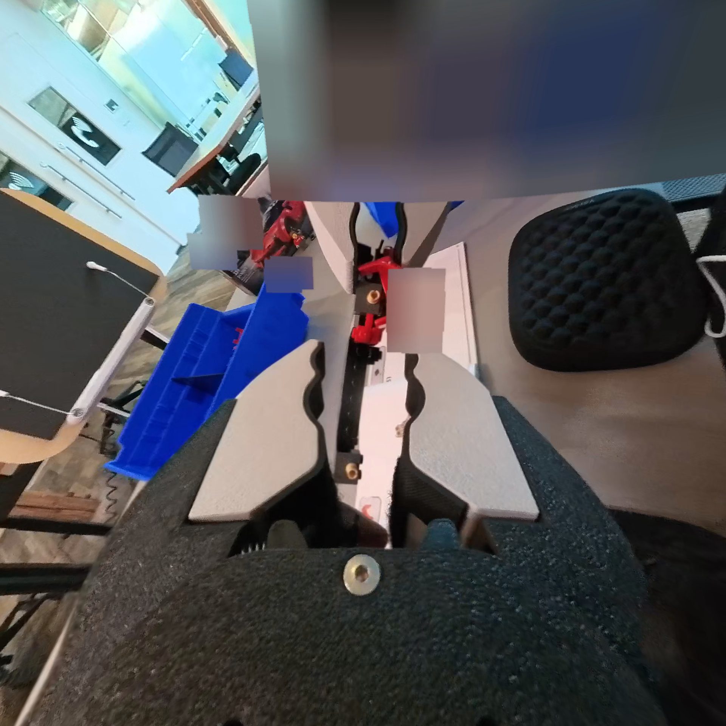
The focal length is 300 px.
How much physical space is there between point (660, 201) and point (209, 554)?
14.95 inches

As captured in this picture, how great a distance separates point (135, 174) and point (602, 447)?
5784 millimetres

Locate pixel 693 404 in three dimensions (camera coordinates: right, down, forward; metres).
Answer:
(0.216, 0.027, 0.199)

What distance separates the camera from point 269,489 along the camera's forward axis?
0.07 meters

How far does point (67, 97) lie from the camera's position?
12.073ft

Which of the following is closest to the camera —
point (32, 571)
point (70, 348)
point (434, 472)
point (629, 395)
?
point (434, 472)

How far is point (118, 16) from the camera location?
12.090 feet

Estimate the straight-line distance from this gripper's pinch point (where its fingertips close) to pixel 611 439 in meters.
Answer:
0.20

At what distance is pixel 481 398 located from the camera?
0.09 metres

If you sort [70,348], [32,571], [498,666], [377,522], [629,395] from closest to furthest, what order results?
1. [498,666]
2. [629,395]
3. [377,522]
4. [70,348]
5. [32,571]

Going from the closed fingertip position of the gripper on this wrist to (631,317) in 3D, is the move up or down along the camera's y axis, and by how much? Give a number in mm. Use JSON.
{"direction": "up", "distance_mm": 25}

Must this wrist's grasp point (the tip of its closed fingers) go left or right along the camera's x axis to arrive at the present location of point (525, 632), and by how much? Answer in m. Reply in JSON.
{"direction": "right", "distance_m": 0.023}

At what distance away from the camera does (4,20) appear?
329.0cm

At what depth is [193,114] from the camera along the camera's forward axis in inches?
173.24

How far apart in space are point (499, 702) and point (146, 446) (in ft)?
1.78

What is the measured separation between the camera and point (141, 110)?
169.02 inches

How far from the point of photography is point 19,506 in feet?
6.04

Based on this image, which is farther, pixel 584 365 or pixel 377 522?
pixel 377 522

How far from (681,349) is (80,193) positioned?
17.882 ft

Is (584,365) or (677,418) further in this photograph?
(584,365)

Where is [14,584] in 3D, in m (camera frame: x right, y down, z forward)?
(-1.175, 0.745, 1.027)

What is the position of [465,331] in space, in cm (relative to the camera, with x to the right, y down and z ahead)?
(10.8, -3.4, 32.2)

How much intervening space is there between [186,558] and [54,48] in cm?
630.1

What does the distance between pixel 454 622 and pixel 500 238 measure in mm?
394

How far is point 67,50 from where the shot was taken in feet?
12.08

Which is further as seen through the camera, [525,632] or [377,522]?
[377,522]

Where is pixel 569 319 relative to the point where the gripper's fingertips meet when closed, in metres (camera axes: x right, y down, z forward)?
(0.170, -0.027, 0.107)
